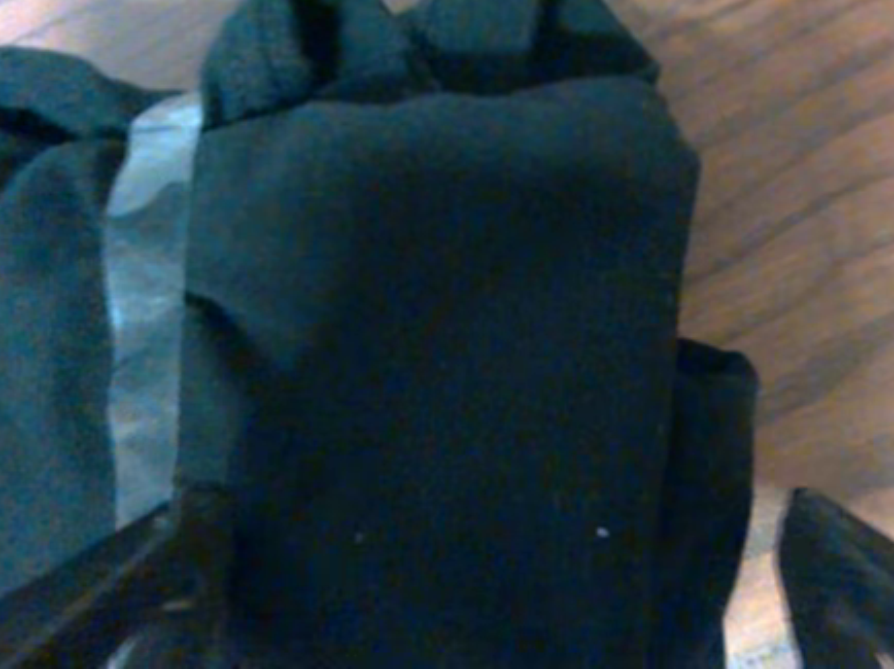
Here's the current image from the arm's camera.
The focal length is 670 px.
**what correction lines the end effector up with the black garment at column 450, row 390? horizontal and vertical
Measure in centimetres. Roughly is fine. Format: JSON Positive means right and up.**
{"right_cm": -1, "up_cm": 2}

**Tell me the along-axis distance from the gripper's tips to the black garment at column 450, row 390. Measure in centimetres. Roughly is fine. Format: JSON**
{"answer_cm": 1}

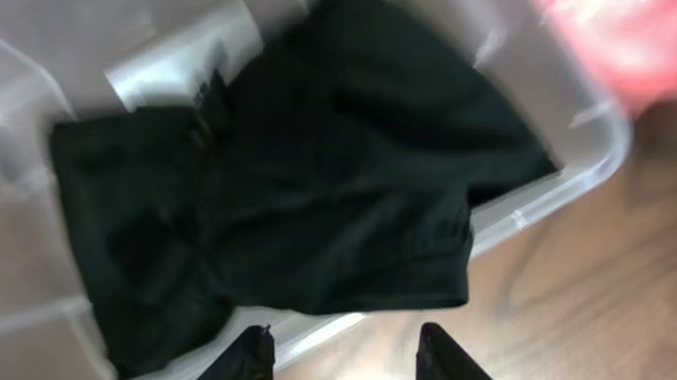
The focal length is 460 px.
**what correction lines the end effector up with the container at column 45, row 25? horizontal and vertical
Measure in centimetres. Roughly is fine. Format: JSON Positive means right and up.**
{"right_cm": -19, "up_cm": 4}

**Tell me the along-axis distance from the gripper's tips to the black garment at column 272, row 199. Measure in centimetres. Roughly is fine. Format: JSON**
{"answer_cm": 18}

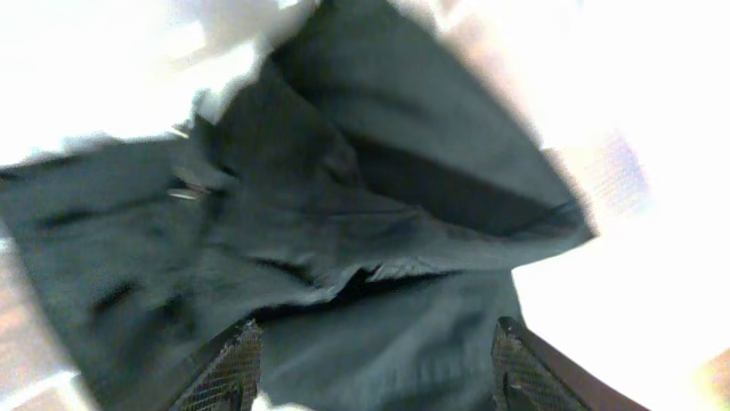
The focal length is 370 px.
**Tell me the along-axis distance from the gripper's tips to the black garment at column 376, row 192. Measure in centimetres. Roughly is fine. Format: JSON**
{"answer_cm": 18}

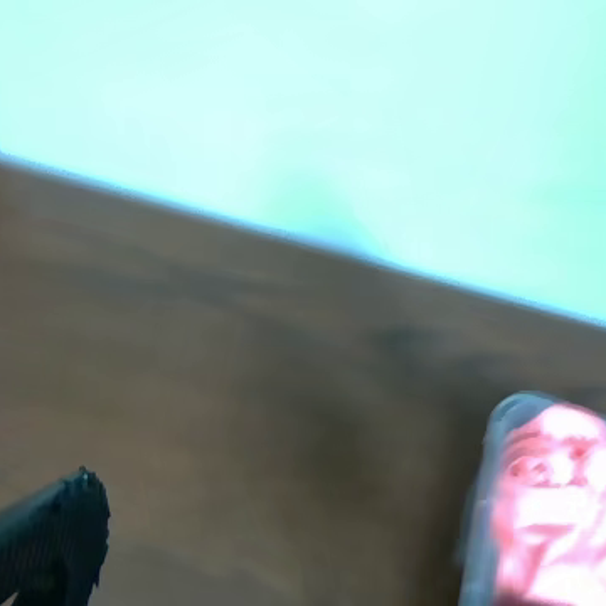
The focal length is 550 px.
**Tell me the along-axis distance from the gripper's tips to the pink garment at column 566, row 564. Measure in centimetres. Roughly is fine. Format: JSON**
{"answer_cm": 16}

